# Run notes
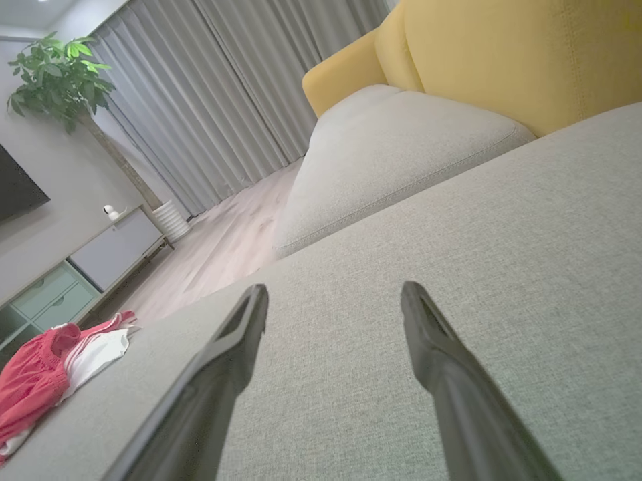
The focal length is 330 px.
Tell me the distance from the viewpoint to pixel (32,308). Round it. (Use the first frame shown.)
About 1.8 metres.
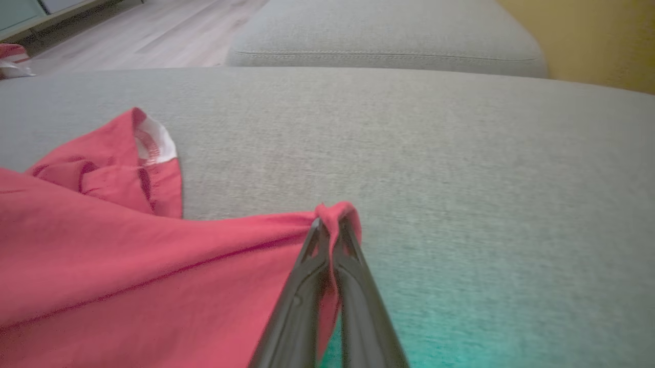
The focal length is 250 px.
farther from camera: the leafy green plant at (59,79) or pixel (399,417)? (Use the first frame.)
The leafy green plant at (59,79).
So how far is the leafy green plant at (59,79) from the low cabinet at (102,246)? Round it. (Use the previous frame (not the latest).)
About 1.5 metres.
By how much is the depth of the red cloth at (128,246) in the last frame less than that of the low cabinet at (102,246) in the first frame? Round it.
2.3 metres.
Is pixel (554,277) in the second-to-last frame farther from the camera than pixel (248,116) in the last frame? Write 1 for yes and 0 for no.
1
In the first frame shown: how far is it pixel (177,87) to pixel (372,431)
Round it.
About 4.1 metres.
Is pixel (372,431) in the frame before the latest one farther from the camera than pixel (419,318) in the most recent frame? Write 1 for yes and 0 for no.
1
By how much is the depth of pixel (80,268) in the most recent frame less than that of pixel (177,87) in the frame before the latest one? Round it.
3.5 metres.
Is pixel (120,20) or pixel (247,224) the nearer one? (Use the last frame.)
Pixel (247,224).
